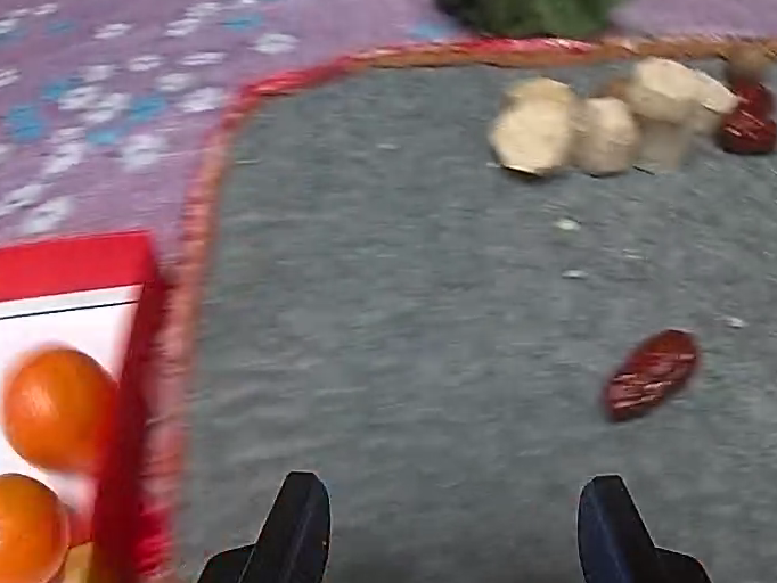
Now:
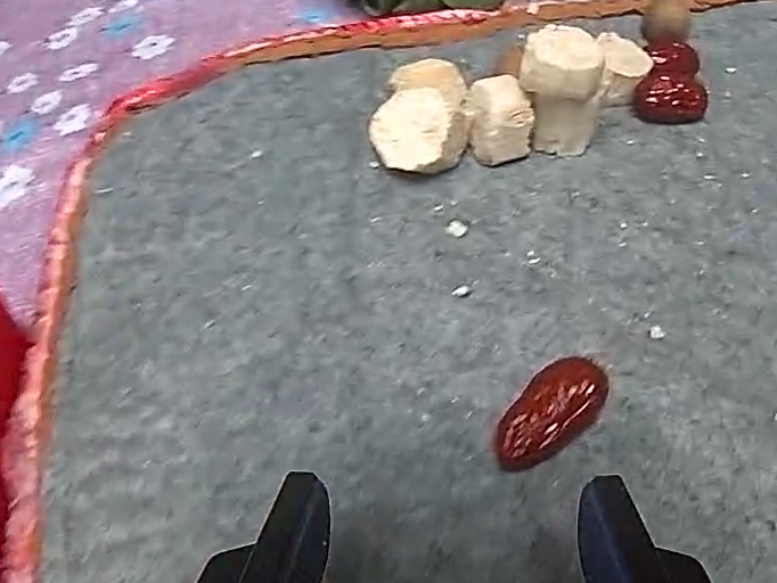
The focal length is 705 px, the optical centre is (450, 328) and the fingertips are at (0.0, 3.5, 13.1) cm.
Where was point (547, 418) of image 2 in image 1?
[651, 377]
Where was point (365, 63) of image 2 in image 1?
[480, 77]
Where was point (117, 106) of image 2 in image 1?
[250, 91]
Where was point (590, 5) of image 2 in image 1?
[680, 46]
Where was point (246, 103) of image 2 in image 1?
[375, 100]
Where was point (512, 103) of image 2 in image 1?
[619, 122]
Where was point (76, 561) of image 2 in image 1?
[219, 473]
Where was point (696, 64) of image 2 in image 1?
[771, 105]
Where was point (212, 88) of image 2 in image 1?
[342, 84]
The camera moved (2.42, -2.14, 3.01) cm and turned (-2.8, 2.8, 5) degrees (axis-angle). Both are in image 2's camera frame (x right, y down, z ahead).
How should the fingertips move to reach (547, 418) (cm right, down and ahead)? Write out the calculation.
Same point in image 1: (651, 377)
Lens distortion: small
Corrected for the turn = (651, 377) rotated by (2.8, -2.8, -5) degrees = (616, 326)
Shift in y = 326 − 418 = -92 px
Pixels from centre = 326 − 328 = -2 px
Depth = (focal length × move down − pixels from centre × move ahead) / shift = (705 × (-2.14) − (-2) × 3.01) / (-92) = (-1508.7 − (-6.02)) / (-92) = -1502.68 / (-92) = 16.3 cm
Right of the camera = (x − centre x) × depth / focal length = (547 − 450) × 16.3 / 705 = 2.2 cm
Down from the camera = (y − centre y) × depth / focal length = (418 − 328) × 16.3 / 705 = 2.1 cm
Offset = (right, down, depth) − fingertips = (2.2, 2.1, 16.3) − (0.0, 3.5, 13.1) = (2.2, -1.4, 3.2) cm
Would the fingertips close on that exact spot? no
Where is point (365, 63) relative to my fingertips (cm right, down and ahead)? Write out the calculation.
Same point in image 1: (480, 77)
Lens distortion: too large to triangulate
Depth by eye ≈ 27.6 cm
Right of the camera ≈ -3.5 cm
Down from the camera ≈ -11.0 cm
Offset = (right, down, depth) − fingertips = (-3.5, -11.0, 27.6) − (0.0, 3.5, 13.1) = (-3.5, -14.5, 14.5) cm
Would the fingertips close on that exact spot? no
